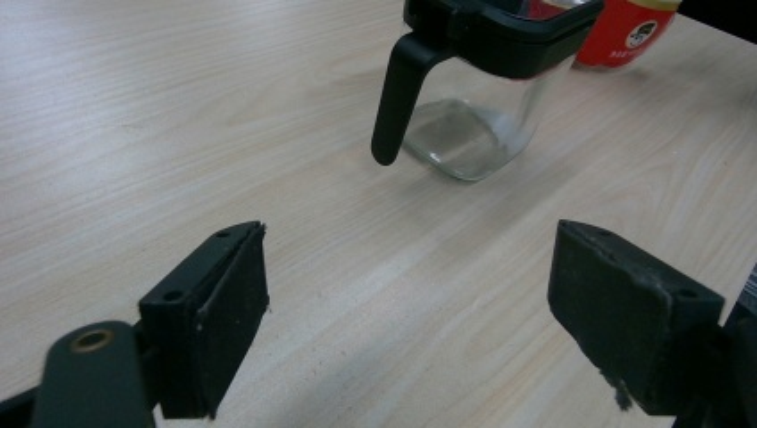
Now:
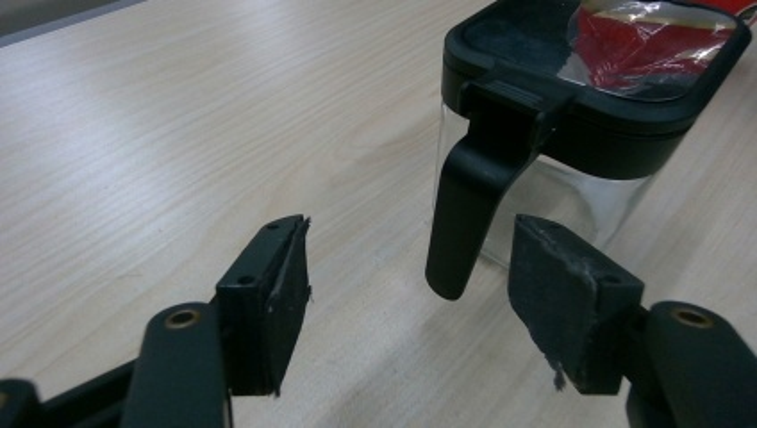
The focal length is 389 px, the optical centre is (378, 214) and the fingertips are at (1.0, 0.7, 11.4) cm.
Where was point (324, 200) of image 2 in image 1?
[300, 103]
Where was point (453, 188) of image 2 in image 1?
[395, 64]
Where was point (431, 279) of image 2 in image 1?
[374, 149]
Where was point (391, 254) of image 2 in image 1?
[347, 145]
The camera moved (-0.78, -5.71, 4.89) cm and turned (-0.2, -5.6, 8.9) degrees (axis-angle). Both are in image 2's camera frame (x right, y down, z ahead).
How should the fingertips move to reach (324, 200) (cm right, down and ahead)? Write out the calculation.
In image 1: (300, 103)
Lens distortion: small
Corrected for the turn = (300, 103) rotated by (0.2, 5.6, -8.9) degrees = (323, 114)
Shift in y = 114 − 200 = -86 px
Pixels from centre = 114 − 214 = -100 px
Depth = (focal length × move down − pixels from centre × move ahead) ÷ shift = (389 × (-5.71) − (-100) × 4.89) ÷ (-86) = (-2221.19 − (-489)) ÷ (-86) = -1732.19 ÷ (-86) = 20.1 cm
Right of the camera = (x − centre x) × depth ÷ focal length = (324 − 378) × 20.1 ÷ 389 = -2.8 cm
Down from the camera = (y − centre y) × depth ÷ focal length = (200 − 214) × 20.1 ÷ 389 = -0.7 cm
From the fingertips = (right, down, depth) − fingertips = (-2.8, -0.7, 20.1) − (1.0, 0.7, 11.4) = (-3.8, -1.4, 8.7) cm
If I closed now, would that point be between the fingertips? no
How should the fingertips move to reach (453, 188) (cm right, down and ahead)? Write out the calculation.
In image 1: (395, 64)
Lens distortion: small
Corrected for the turn = (395, 64) rotated by (0.2, 5.6, -8.9) degrees = (409, 58)
Shift in y = 58 − 188 = -130 px
Pixels from centre = 58 − 214 = -156 px
Depth = (focal length × move down − pixels from centre × move ahead) ÷ shift = (389 × (-5.71) − (-156) × 4.89) ÷ (-130) = (-2221.19 − (-762.84)) ÷ (-130) = -1458.35 ÷ (-130) = 11.2 cm
Right of the camera = (x − centre x) × depth ÷ focal length = (453 − 378) × 11.2 ÷ 389 = 2.2 cm
Down from the camera = (y − centre y) × depth ÷ focal length = (188 − 214) × 11.2 ÷ 389 = -0.7 cm
From the fingertips = (right, down, depth) − fingertips = (2.2, -0.7, 11.2) − (1.0, 0.7, 11.4) = (1.2, -1.4, -0.2) cm
If I closed now, would that point be between the fingertips? maybe
